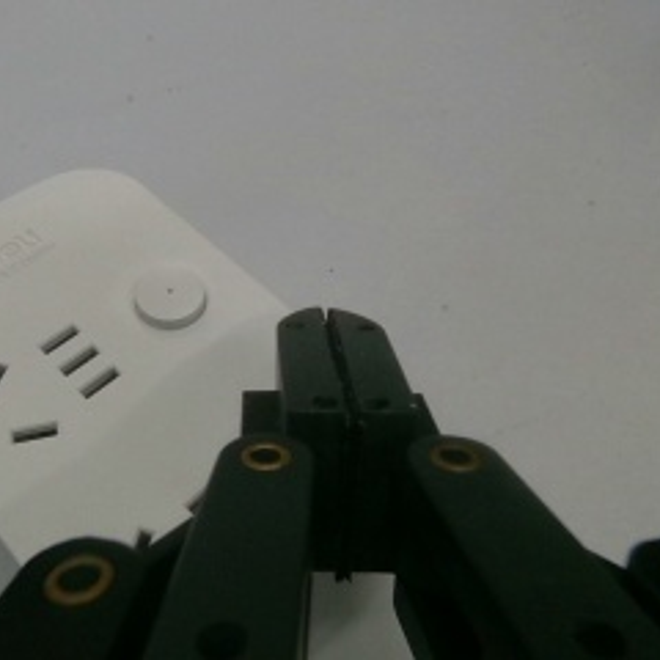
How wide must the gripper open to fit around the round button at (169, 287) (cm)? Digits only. 1.4
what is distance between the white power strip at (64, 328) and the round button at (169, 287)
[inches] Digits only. 0.9
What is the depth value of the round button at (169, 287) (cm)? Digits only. 12.1
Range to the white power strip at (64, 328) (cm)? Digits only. 11.5
